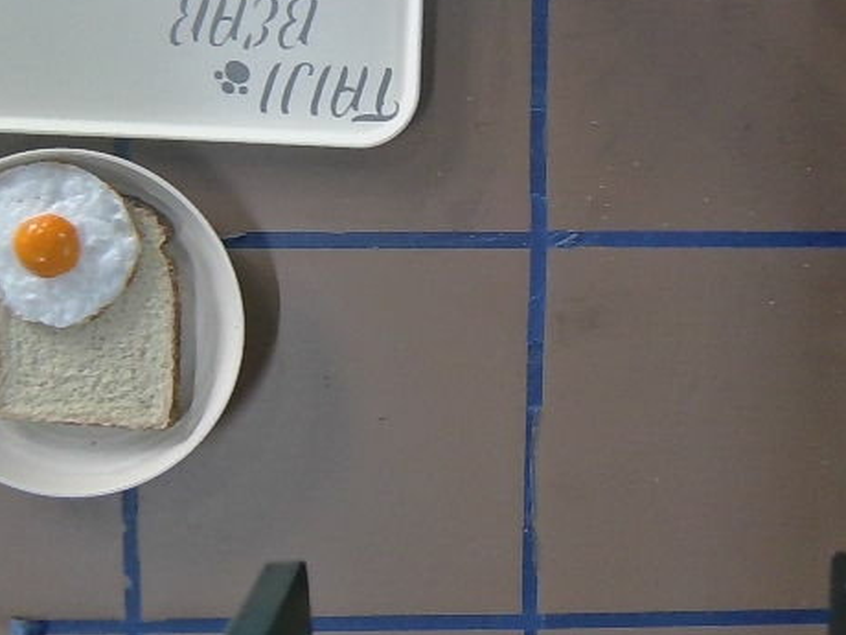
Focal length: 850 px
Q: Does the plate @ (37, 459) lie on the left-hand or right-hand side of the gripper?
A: Left for the plate @ (37, 459).
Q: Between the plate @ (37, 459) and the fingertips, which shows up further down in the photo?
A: In the photo, the fingertips appear further down.
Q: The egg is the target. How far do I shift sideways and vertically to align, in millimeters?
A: Approximately 249 mm to the left and 46 mm up.
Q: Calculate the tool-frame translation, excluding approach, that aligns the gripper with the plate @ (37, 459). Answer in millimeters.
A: The sideways and vertical offset from the gripper's axis to the plate @ (37, 459) is 271 mm to the left and 78 mm down.
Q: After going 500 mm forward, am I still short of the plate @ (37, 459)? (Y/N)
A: N.
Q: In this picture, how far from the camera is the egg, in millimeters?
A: It's roughly 447 mm from the lens.
